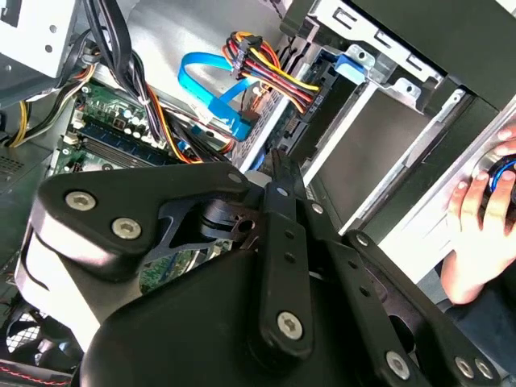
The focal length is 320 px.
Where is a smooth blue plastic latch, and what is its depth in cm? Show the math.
Position in the image: (347, 66)
Opposite edges: (337, 60), (365, 79)
Apparent span = sqrt((365 - 337)^2 + (79 - 60)^2) = 34 px
True span: about 1.9 cm
Distance from the camera = focal length * true span / apparent span = 320 * 1.9 / 34 = 17.9 cm
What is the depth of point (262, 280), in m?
0.07
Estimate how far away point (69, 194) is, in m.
0.07
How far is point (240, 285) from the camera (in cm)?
8.0
